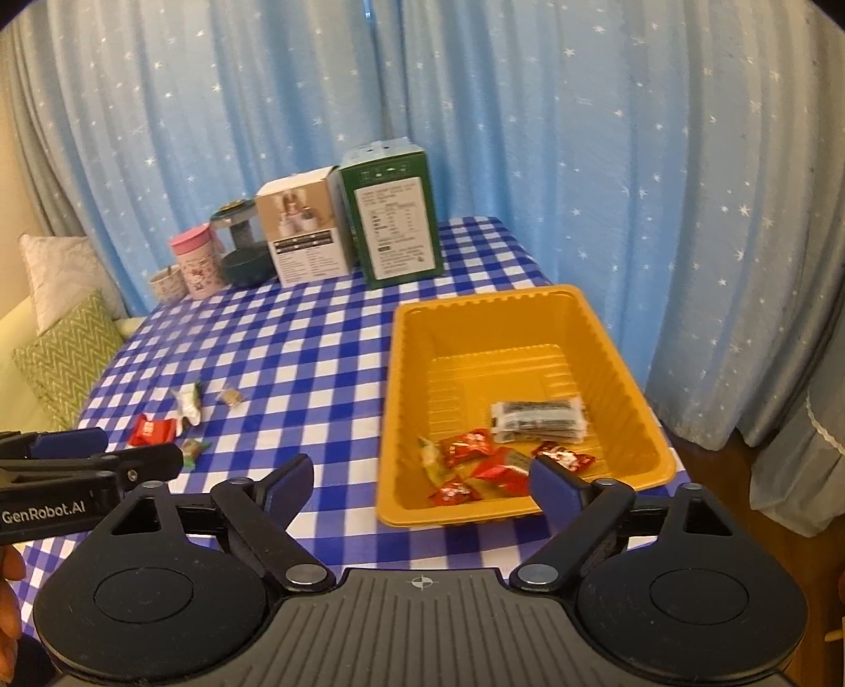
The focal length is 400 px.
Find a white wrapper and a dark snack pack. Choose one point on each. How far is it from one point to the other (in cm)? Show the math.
White wrapper: at (189, 405), depth ~ 44.0 cm
Dark snack pack: at (539, 420), depth ~ 34.1 cm
Gap across the image ~ 40.1 cm
Depth gap = 44.0 - 34.1 = 9.9 cm
Total distance = sqrt(gap across the image**2 + depth gap**2) = sqrt(40.1**2 + 9.9**2) = 41.3 cm
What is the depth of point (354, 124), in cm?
68.6
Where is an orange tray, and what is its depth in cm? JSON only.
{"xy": [491, 304], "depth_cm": 43.7}
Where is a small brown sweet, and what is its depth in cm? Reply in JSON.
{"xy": [231, 397], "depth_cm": 45.9}
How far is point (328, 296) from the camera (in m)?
0.631
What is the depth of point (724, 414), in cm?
95.6
